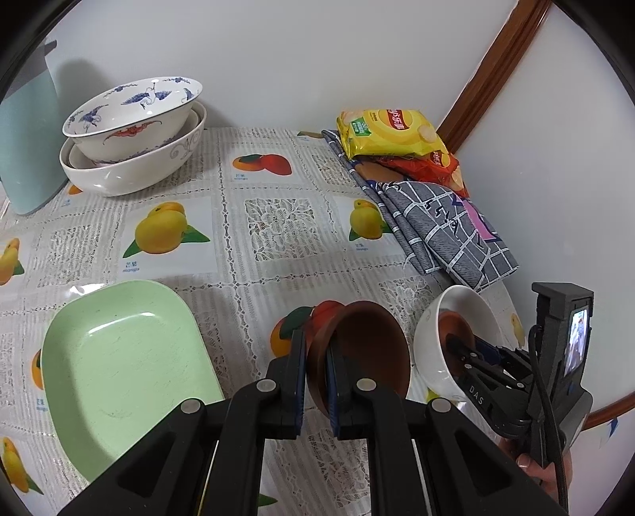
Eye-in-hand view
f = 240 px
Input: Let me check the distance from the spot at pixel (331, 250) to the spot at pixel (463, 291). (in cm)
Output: 15.2cm
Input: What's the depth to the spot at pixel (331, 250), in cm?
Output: 26.5cm
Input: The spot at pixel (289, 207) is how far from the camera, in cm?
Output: 27.5cm
